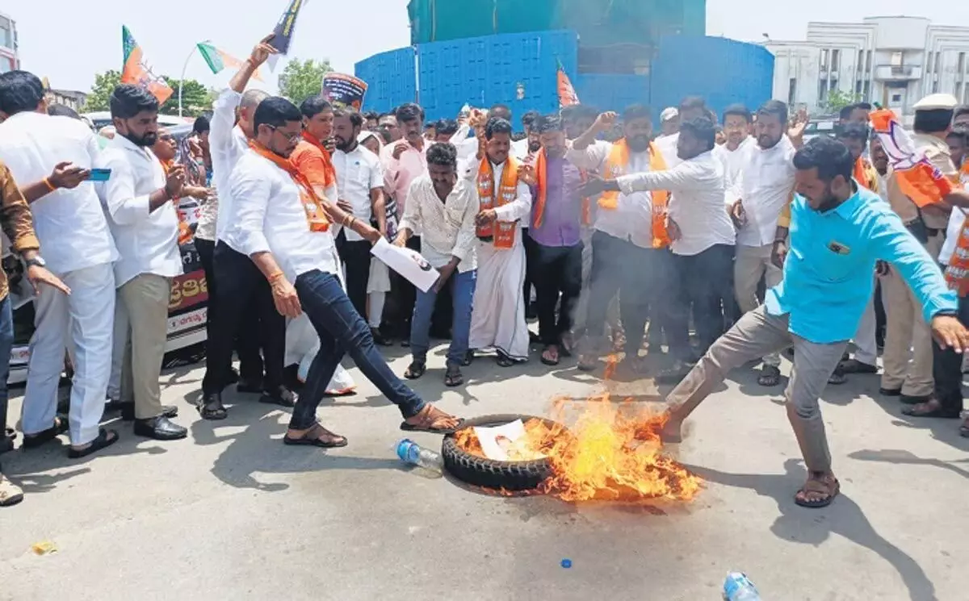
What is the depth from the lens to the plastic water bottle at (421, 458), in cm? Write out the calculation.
Edges: (395, 446), (442, 469)
True size across the line of sight ≈ 30.2 cm
Apparent size = sqrt((442 - 395)^2 + (469 - 446)^2) = 52 px
Focal length ≈ 750 px
Distance = focal length * true size / apparent size = 750 * 30.2 / 52 = 435.6 cm
